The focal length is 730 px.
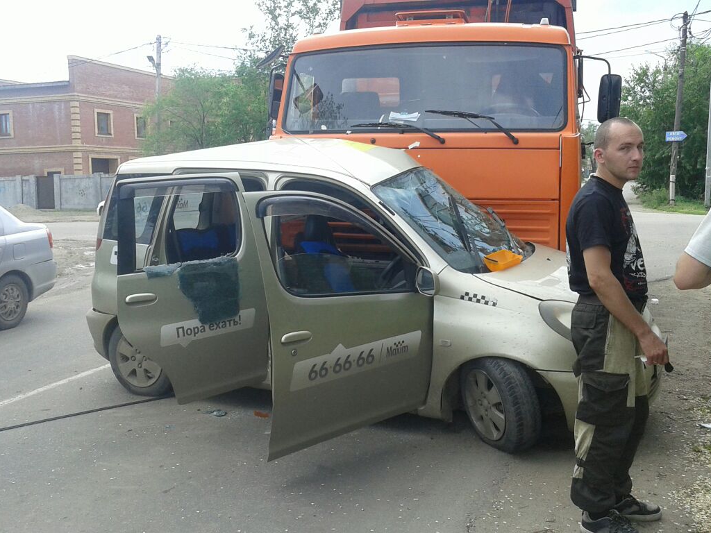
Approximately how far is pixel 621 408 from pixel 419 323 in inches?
54.0

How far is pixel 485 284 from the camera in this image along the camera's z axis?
4.42m

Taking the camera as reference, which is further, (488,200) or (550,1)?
(550,1)

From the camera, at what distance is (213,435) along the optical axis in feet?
16.2

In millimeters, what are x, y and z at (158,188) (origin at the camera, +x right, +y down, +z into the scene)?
(-1228, -487, 4539)

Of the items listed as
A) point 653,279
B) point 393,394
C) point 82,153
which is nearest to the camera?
point 393,394

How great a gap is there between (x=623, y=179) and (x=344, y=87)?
3760 mm

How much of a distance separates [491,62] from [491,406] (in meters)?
3.20

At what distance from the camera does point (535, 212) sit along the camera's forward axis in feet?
19.2

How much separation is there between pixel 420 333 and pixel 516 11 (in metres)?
5.12

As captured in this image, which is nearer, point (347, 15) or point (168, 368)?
point (168, 368)

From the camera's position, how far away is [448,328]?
14.4ft

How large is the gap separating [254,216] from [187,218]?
1361 mm

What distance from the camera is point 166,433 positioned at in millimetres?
5012

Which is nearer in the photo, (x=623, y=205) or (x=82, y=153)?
(x=623, y=205)

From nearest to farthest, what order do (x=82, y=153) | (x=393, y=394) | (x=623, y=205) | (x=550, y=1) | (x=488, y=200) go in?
(x=623, y=205) → (x=393, y=394) → (x=488, y=200) → (x=550, y=1) → (x=82, y=153)

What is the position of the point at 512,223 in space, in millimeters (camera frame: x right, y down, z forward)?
(1275, -353, 5929)

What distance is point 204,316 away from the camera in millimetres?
4411

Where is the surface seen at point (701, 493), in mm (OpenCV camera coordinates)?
(1818, 1195, 3829)

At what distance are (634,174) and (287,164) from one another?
7.81ft

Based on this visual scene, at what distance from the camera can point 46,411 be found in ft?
18.2

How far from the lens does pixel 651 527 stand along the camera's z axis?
3528 millimetres

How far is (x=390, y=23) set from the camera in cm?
822
